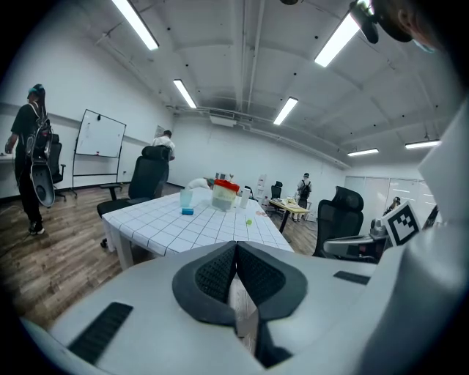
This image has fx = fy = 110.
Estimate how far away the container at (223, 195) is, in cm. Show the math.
Physical size ≈ 15.8 cm
Edge pixels: (213, 191), (235, 199)
Size in pixels = √((235 - 213)² + (199 - 191)²) = 23 px
Distance from the camera = focal length × physical size / size in pixels = 110 × 15.8 / 23 = 75.6 cm
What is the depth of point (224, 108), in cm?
376.3
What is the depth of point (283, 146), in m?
4.105
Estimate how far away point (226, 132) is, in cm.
414.7
